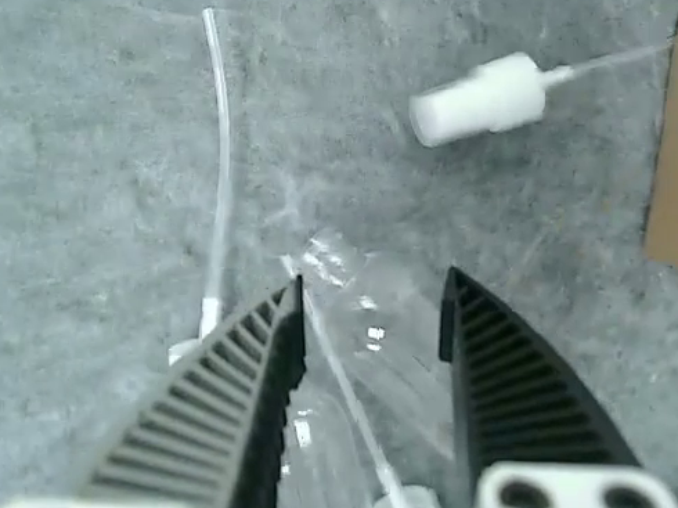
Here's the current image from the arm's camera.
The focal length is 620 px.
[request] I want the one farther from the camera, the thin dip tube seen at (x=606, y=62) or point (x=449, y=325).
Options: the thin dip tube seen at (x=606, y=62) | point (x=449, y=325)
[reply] the thin dip tube seen at (x=606, y=62)
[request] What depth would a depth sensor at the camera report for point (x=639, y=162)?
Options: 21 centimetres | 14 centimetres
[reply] 21 centimetres
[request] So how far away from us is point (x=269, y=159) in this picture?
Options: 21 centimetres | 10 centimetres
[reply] 21 centimetres
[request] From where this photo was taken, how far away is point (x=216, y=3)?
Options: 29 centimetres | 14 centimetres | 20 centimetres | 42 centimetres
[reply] 20 centimetres
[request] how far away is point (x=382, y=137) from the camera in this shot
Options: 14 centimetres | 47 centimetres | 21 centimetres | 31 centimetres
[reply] 21 centimetres
